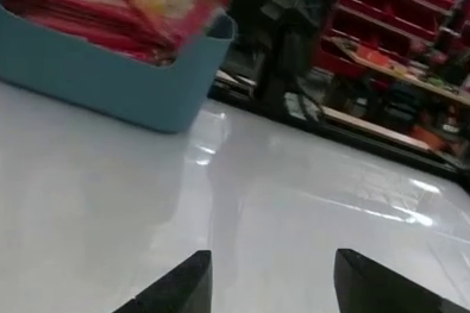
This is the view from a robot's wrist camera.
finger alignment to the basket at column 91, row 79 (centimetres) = left: 15.5, up: 3.2
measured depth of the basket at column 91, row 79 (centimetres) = 38.2
